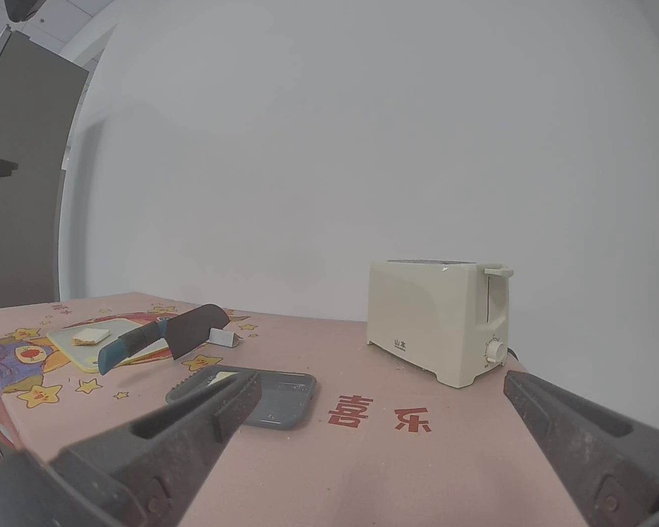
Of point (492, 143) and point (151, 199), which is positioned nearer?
point (492, 143)

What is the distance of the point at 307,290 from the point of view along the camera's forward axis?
0.70 m

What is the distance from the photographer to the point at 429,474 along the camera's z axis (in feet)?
0.54

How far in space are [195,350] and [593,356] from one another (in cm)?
95.4

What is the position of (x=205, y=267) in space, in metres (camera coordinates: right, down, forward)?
(-0.387, 0.014, 0.799)

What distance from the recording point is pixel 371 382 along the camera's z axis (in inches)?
13.16

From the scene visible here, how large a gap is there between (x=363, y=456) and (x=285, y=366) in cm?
21.8

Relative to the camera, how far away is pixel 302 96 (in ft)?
2.28

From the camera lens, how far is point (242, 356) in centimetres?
42.4

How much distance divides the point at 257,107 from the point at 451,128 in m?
0.58

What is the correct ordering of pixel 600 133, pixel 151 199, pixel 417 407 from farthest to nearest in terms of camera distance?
pixel 151 199, pixel 600 133, pixel 417 407

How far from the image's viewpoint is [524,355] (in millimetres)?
535

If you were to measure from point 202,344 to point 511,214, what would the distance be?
73.9 centimetres

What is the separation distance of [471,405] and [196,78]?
123.7 centimetres

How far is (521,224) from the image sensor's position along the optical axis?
53.0 centimetres

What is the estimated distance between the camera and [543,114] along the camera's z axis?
1.618ft

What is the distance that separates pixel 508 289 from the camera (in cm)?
33.2

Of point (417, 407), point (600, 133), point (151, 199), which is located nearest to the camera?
point (417, 407)

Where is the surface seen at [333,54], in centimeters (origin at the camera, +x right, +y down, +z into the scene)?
(-1.5, -63.4, 66.3)

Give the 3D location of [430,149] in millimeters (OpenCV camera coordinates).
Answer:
(250, -293, 593)

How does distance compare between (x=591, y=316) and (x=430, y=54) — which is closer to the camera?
(x=591, y=316)

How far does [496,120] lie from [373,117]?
33.4 cm
